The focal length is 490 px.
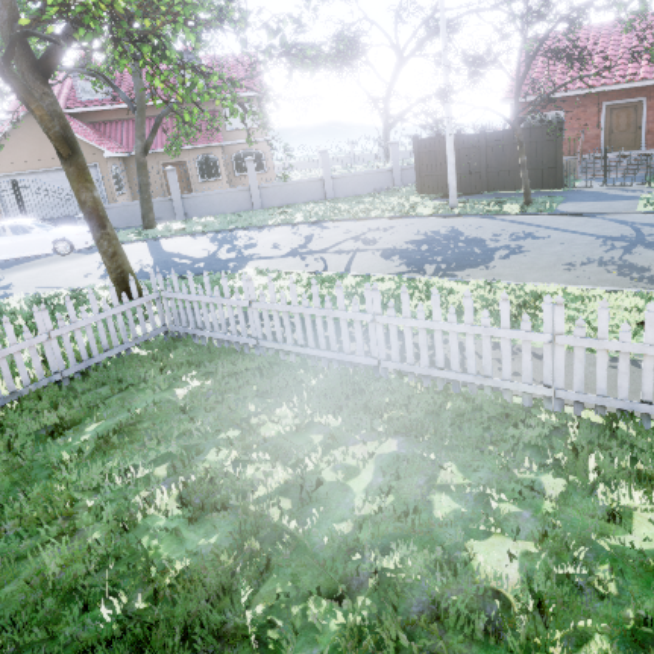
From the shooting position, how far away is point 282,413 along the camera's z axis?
5416mm

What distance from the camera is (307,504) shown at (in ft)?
13.3

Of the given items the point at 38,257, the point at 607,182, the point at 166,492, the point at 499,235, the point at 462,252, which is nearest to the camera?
the point at 166,492

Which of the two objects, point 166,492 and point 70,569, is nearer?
point 70,569

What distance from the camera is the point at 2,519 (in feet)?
14.2

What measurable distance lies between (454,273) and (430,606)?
7795 mm

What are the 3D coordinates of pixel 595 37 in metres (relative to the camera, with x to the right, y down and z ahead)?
(13.37, -14.42, 21.83)

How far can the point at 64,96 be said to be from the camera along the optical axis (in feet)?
99.4

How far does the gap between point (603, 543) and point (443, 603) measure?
114 centimetres

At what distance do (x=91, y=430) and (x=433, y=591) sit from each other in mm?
4124

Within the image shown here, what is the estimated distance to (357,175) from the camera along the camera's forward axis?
2432 centimetres

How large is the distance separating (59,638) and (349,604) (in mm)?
1718

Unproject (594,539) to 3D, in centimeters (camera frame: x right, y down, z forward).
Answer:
(180, 141, 331)

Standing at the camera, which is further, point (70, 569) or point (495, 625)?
point (70, 569)

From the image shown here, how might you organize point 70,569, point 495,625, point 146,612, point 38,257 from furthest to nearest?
point 38,257 > point 70,569 > point 146,612 > point 495,625

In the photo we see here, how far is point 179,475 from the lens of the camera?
468 cm

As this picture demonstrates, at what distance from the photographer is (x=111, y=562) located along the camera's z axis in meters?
3.84

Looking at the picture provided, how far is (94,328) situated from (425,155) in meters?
15.7

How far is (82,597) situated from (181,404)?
2504 millimetres

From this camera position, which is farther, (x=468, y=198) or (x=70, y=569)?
(x=468, y=198)

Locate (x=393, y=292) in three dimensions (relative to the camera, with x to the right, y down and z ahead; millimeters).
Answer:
(1296, -701, 9150)

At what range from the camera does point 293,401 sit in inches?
226

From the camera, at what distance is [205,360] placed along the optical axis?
7042mm
